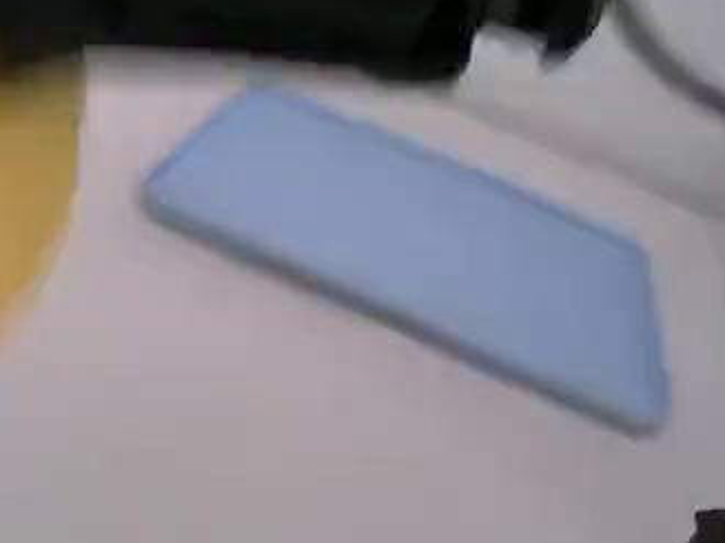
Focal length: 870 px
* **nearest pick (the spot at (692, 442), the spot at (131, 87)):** the spot at (692, 442)
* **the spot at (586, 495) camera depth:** 50.5 cm
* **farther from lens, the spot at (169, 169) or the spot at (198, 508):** the spot at (169, 169)
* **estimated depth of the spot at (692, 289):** 78.7 cm
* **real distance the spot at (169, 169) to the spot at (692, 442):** 39.7 cm
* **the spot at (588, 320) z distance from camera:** 65.8 cm
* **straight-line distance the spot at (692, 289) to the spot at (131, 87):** 51.6 cm
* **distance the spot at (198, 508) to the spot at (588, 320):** 36.5 cm
